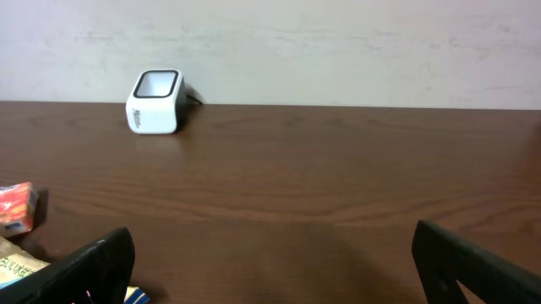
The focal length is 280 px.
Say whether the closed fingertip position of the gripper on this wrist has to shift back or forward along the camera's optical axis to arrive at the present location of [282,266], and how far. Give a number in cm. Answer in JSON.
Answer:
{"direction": "forward", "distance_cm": 17.3}

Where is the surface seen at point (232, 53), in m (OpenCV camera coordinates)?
(-0.073, -0.197, 0.554)

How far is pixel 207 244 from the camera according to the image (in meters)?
0.292

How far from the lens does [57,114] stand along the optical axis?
22.81 inches

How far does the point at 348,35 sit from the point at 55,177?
544 millimetres

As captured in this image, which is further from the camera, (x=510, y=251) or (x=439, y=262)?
(x=510, y=251)

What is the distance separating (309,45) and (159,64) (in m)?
0.315

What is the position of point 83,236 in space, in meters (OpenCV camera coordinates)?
(-0.206, 0.095, 0.303)

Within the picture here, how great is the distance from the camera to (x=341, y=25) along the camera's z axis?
1.678ft

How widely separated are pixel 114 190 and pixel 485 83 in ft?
2.281

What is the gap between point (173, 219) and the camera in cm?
32.2

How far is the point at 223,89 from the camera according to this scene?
595 millimetres

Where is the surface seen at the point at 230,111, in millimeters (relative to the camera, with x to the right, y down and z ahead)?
(-80, -84, 582)

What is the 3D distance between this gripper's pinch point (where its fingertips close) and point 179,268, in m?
0.209

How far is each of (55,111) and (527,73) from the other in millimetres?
975

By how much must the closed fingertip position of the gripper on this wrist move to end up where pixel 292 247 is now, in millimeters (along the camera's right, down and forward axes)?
(26, 67, 192)

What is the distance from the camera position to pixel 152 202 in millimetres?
348

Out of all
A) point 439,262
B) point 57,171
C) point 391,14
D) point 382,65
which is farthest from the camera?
point 382,65

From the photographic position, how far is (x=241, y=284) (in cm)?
25.3

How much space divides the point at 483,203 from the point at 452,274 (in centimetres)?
34.6

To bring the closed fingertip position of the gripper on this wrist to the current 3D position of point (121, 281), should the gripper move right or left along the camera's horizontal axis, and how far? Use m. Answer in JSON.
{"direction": "left", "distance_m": 0.045}

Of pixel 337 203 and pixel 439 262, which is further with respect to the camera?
pixel 337 203

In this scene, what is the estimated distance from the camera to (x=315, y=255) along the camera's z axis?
27.9 centimetres

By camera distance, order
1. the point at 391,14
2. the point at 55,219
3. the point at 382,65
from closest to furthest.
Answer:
the point at 55,219
the point at 391,14
the point at 382,65

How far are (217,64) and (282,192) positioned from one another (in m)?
0.335

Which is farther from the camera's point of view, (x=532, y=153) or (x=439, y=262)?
(x=532, y=153)

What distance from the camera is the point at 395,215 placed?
32.3 cm
